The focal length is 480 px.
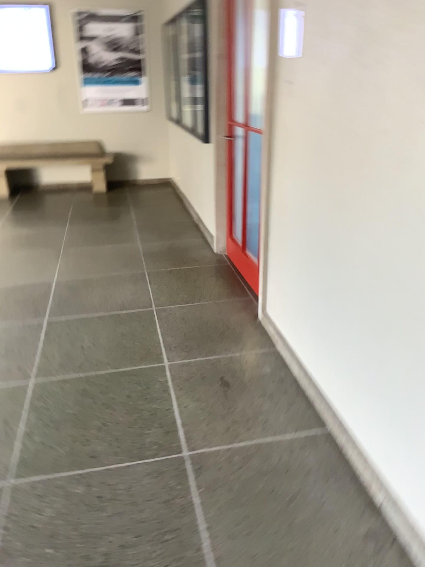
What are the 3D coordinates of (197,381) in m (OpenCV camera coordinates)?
(-0.08, 0.51, 2.44)

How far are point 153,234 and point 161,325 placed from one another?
1798mm

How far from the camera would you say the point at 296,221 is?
2330mm

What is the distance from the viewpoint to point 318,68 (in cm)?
197

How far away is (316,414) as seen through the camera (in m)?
2.19

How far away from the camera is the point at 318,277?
214cm

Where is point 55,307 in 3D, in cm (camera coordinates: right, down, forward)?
(-106, 17, 319)

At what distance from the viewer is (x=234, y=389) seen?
237 centimetres

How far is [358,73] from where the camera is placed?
166 cm

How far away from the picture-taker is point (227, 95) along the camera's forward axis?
351 centimetres

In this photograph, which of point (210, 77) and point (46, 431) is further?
point (210, 77)

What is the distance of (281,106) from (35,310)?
201 cm

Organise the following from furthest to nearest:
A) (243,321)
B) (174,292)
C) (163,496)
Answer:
(174,292) > (243,321) > (163,496)

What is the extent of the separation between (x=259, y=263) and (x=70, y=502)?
171cm

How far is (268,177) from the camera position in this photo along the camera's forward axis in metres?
2.63

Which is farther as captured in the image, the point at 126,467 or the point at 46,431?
the point at 46,431

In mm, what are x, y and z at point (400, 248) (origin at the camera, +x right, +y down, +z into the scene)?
(585, -105, 1491)

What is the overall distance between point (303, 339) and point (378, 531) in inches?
37.3

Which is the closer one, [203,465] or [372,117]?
[372,117]

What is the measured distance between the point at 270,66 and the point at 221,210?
63.0 inches

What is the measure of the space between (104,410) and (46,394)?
323 mm

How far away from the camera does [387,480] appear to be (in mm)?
1673

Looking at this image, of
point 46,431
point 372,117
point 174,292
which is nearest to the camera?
point 372,117
